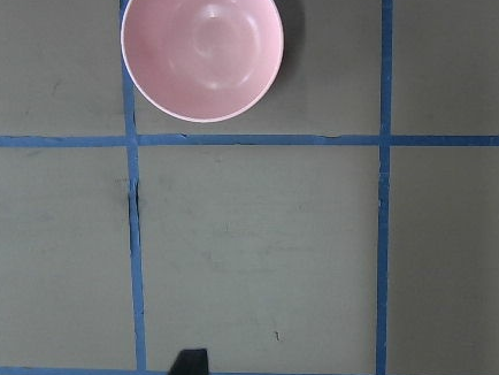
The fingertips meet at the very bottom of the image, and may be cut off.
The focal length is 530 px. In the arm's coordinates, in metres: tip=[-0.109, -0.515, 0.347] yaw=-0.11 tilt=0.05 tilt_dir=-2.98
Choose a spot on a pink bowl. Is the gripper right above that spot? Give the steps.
Pink bowl: pixel (202, 37)
Where the gripper would land: (355, 186)
Error right in the picture ≈ -0.138 m
Error up in the picture ≈ 0.139 m
Picture right, in the arm's axes = (cos(yaw), sin(yaw)) = (cos(-0.11), sin(-0.11)) = (0.994, -0.110)
Picture up, in the arm's axes = (-sin(yaw), cos(yaw)) = (0.110, 0.994)
Move = error right × picture right + error up × picture up = -0.138 × (0.994, -0.110) + 0.139 × (0.110, 0.994) = (-0.122, 0.153) m
Target = tip + move = (-0.109, -0.515) + (-0.122, 0.153) = (-0.231, -0.362) m
Distance to move = √((-0.122)² + 0.153²) = 0.196 m
Lined up (within 0.02 m)? 0.196 ≥ 0.02, so no
